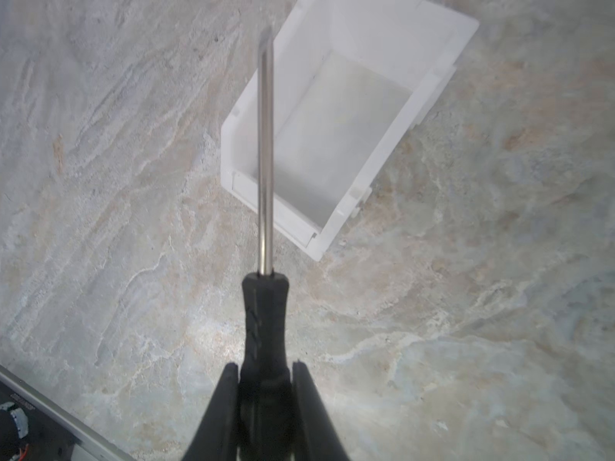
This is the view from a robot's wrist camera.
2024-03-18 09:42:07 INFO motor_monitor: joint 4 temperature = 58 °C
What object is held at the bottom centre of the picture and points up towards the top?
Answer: It is a screwdriver with a dark handle and a metal shaft.
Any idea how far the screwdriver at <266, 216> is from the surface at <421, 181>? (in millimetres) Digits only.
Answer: 202
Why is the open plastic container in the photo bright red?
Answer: It isn't red; the open plastic container is white.
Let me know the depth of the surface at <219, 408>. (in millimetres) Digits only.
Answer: 69
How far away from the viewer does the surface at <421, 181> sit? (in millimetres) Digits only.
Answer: 255
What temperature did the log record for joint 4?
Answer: 58 °C
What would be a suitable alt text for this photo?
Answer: A gripper holds a screwdriver above a marbled surface with an empty white plastic bin lying on it.
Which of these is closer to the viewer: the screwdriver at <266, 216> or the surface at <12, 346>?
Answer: screwdriver at <266, 216>
